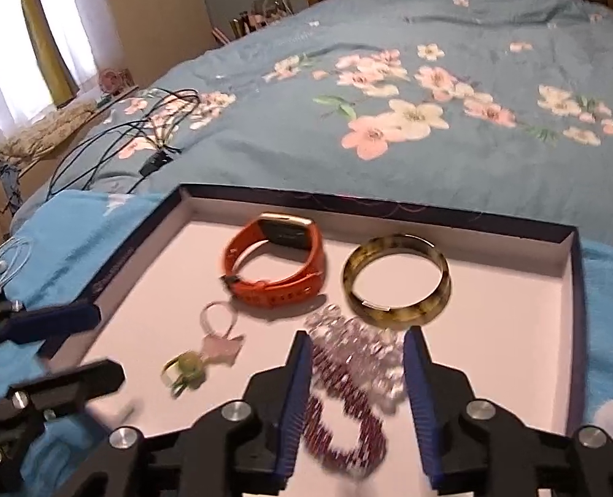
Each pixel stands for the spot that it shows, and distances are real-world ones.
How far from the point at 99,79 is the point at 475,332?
283.9 centimetres

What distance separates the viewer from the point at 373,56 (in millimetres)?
680

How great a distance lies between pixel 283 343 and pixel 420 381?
12.0 centimetres

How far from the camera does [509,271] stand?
0.20 m

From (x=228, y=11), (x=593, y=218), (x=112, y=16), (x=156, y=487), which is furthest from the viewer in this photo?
(x=228, y=11)

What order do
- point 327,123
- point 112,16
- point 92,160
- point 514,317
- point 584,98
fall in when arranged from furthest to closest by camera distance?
point 112,16 > point 92,160 > point 584,98 > point 327,123 > point 514,317

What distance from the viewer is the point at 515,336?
16.8 centimetres

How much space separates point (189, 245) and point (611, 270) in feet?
0.98

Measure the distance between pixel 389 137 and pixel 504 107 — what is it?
0.803ft

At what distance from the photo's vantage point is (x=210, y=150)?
53.7 centimetres

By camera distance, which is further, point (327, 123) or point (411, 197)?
point (327, 123)

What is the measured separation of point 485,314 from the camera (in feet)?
0.60

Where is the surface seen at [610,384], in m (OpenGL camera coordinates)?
(0.146, -0.068, -0.131)

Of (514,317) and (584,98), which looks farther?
(584,98)

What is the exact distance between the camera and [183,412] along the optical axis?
18.7 centimetres

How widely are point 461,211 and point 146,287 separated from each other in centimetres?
22.8

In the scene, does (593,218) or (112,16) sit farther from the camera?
(112,16)

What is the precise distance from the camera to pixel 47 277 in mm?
313

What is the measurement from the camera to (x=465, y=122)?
1.491 ft

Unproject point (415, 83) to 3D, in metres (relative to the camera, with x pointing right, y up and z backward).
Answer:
(0.179, 0.282, -0.578)

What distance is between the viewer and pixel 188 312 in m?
0.24

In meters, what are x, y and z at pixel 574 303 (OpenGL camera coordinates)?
(0.130, -0.028, -0.150)

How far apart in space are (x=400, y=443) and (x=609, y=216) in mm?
329
